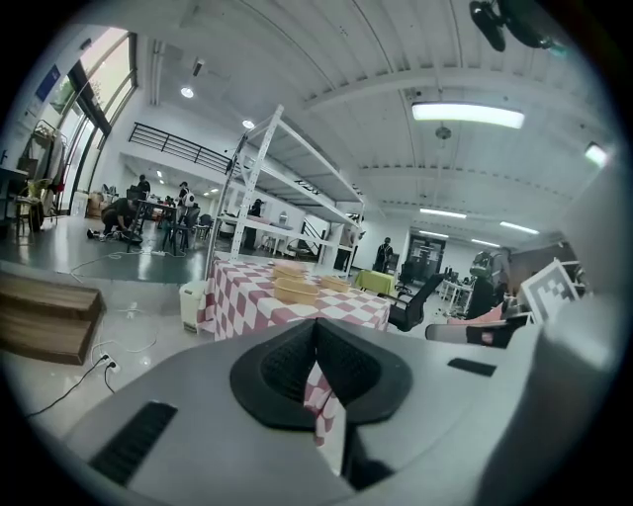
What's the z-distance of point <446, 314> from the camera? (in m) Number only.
2.841
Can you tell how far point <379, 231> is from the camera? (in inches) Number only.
221.1
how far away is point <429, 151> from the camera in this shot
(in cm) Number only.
189.0
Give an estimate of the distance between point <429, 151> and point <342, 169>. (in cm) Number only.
166.7
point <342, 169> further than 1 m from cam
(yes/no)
Yes.
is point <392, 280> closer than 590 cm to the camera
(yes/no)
Yes.
